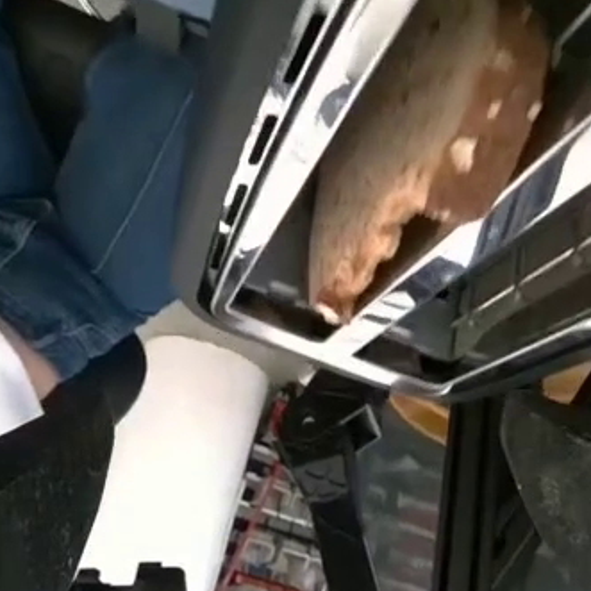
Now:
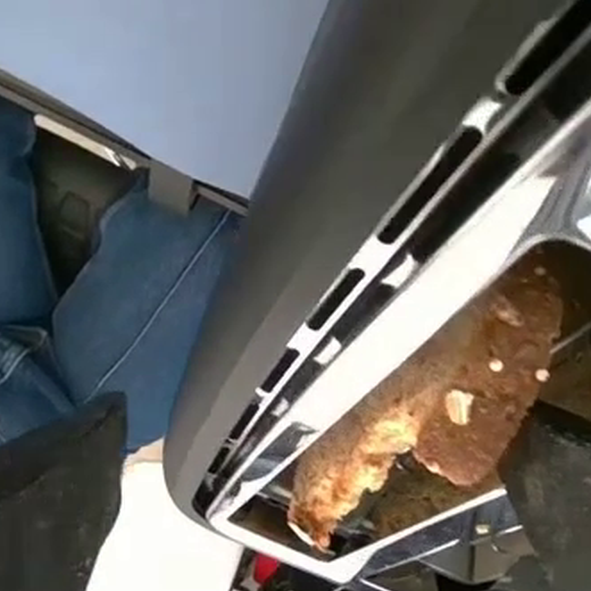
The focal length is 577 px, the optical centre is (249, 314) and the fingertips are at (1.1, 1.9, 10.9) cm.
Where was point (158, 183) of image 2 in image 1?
[144, 24]
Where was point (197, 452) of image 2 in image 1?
[194, 242]
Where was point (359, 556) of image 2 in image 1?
[368, 312]
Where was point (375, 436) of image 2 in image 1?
[386, 208]
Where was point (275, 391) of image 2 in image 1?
[260, 163]
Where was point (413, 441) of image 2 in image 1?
[423, 200]
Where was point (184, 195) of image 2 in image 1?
[173, 33]
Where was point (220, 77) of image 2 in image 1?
out of view
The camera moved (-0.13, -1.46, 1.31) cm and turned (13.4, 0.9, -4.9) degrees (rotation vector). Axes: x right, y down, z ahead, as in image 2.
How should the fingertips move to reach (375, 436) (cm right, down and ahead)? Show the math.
In image 1: (386, 208)
Lens distortion: small
With the camera's turn undone = (386, 208) rotated by (-13.4, -0.9, 4.9) degrees = (377, 356)
Shift in y = 356 - 436 = -80 px
Pixels from centre = 356 - 314 = 42 px
Depth = (focal length × move down - pixels from centre × move ahead) / shift = (577 × (-1.46) - 42 × 1.31) / (-80) = (-842.42 - 55.02) / (-80) = -897.44 / (-80) = 11.2 cm
Right of the camera = (x - centre x) × depth / focal length = (375 - 249) × 11.2 / 577 = 2.4 cm
Down from the camera = (y - centre y) × depth / focal length = (436 - 314) × 11.2 / 577 = 2.4 cm
Offset = (right, down, depth) - fingertips = (2.4, 2.4, 11.2) - (1.1, 1.9, 10.9) = (1.3, 0.5, 0.3) cm
Between the fingers? yes
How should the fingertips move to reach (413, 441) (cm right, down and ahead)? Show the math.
In image 1: (423, 200)
Lens distortion: small
With the camera's turn undone = (423, 200) rotated by (-13.4, -0.9, 4.9) degrees = (414, 351)
Shift in y = 351 - 441 = -90 px
Pixels from centre = 351 - 314 = 37 px
Depth = (focal length × move down - pixels from centre × move ahead) / shift = (577 × (-1.46) - 37 × 1.31) / (-90) = (-842.42 - 48.47) / (-90) = -890.89 / (-90) = 9.9 cm
Right of the camera = (x - centre x) × depth / focal length = (413 - 249) × 9.9 / 577 = 2.8 cm
Down from the camera = (y - centre y) × depth / focal length = (441 - 314) × 9.9 / 577 = 2.2 cm
Offset = (right, down, depth) - fingertips = (2.8, 2.2, 9.9) - (1.1, 1.9, 10.9) = (1.7, 0.3, -1.0) cm
Between the fingers? yes
